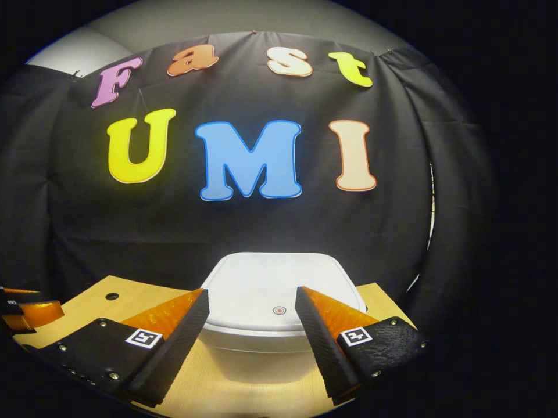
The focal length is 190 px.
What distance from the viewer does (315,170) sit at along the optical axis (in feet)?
1.956

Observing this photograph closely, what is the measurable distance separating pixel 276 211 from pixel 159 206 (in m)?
0.400

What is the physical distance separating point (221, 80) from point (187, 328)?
750mm

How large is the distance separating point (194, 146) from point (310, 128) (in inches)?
15.39

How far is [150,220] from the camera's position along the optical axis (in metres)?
0.536

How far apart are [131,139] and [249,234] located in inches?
22.51

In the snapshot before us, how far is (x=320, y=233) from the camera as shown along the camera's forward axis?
63.3 centimetres

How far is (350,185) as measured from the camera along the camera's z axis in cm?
62.1

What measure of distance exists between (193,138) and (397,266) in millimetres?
998

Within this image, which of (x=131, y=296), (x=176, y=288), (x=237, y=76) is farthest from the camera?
(x=176, y=288)

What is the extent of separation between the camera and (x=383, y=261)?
67.5 cm

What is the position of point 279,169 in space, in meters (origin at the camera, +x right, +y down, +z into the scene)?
(0.003, -0.143, 0.574)

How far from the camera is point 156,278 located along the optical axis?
576 millimetres

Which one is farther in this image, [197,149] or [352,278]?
[352,278]

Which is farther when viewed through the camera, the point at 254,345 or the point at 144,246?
the point at 144,246

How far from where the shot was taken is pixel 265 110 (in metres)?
0.537

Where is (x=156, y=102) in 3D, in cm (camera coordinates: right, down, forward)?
(-41.7, -44.2, 44.2)

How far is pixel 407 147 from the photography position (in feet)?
1.996

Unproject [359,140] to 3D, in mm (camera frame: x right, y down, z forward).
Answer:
(305, -287, 600)

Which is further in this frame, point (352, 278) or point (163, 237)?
point (352, 278)

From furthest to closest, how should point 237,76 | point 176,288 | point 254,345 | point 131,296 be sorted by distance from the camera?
point 176,288, point 237,76, point 131,296, point 254,345

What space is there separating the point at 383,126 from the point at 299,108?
364mm

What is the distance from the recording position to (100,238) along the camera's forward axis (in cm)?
47.5
